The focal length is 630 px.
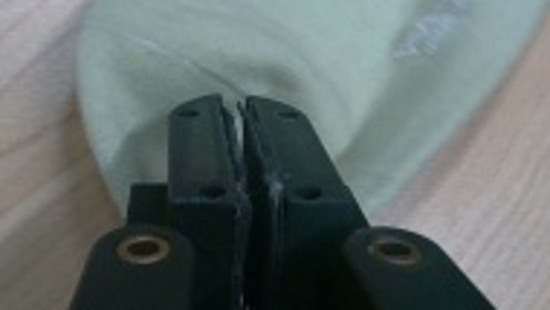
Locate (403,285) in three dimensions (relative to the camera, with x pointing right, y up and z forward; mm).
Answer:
(13, -13, 67)

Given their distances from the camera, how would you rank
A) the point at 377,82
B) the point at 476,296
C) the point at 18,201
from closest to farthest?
the point at 476,296
the point at 18,201
the point at 377,82

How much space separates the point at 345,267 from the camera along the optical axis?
7.0cm

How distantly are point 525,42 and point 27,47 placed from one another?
10.7cm

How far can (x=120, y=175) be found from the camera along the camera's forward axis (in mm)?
98

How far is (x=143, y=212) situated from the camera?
0.08m

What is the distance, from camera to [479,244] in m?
0.13

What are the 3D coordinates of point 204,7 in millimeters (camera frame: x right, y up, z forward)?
(-13, 26, 111)

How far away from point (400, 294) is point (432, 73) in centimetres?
8.1

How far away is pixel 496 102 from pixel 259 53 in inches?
2.63

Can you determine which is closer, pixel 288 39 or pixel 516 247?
pixel 288 39

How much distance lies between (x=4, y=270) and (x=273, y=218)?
0.05 m

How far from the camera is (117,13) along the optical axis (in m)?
0.10

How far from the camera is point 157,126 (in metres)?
0.10

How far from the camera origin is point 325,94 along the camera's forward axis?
0.376ft

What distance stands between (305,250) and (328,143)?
3.7 cm

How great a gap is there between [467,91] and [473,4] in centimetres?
2.4

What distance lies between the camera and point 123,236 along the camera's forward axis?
0.228 ft

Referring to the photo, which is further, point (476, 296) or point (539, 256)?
point (539, 256)

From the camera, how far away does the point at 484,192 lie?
140 mm

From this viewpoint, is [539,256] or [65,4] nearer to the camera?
[65,4]

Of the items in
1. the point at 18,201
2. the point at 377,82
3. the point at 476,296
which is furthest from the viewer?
the point at 377,82

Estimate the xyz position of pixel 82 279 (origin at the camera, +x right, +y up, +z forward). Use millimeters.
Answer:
(-20, -13, 63)
